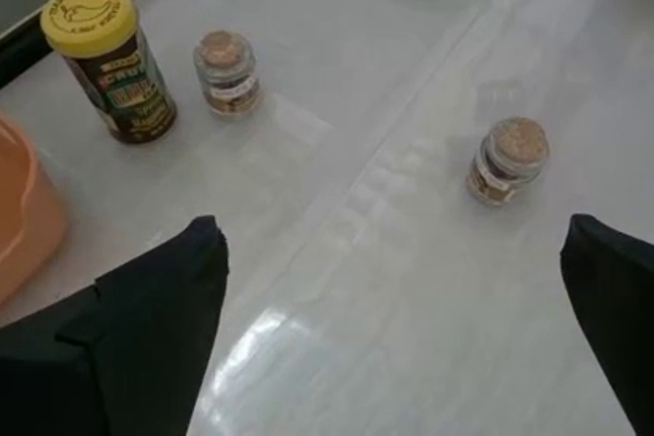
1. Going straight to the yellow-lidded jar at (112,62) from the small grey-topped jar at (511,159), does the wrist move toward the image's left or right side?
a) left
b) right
a
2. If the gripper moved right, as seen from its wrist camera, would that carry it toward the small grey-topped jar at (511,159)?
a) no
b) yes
b
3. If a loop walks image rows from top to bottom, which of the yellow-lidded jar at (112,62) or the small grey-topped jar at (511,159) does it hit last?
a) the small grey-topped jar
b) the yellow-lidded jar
a
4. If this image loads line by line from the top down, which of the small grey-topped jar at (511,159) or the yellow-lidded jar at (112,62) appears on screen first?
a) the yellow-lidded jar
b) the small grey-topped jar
a
